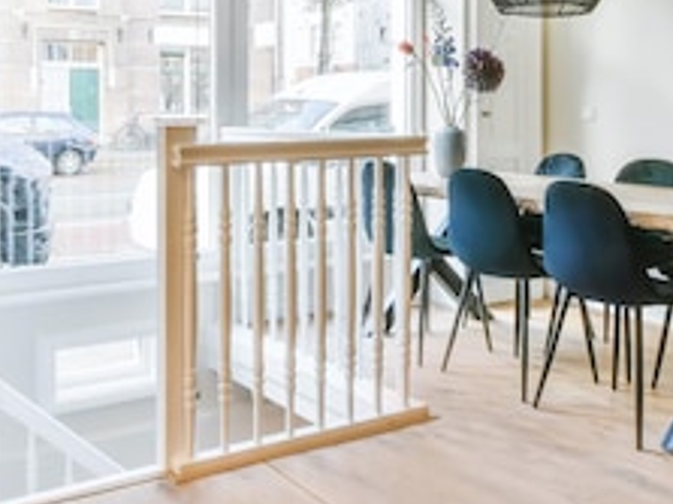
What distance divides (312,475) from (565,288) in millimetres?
1220

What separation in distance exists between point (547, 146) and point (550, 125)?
13cm

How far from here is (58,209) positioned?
4.08m

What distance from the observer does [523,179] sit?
414cm

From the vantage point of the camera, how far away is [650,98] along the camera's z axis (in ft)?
16.0

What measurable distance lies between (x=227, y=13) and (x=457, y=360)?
2.01m

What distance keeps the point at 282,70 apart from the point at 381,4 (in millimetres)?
790

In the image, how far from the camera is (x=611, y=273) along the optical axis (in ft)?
10.4

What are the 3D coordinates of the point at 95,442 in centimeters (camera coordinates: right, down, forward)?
(-118, 91, 438)

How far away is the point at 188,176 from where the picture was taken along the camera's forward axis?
101 inches

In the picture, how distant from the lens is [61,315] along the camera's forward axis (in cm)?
410

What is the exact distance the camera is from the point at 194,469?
2700mm

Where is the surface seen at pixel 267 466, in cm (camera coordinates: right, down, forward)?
(-22, 63, 282)

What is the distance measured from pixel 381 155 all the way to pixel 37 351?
79.6 inches

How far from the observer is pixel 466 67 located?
4639 millimetres

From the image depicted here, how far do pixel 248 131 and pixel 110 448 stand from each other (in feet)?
5.55

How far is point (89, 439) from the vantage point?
14.3ft

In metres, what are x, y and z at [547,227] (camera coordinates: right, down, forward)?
(0.74, -0.10, 3.34)
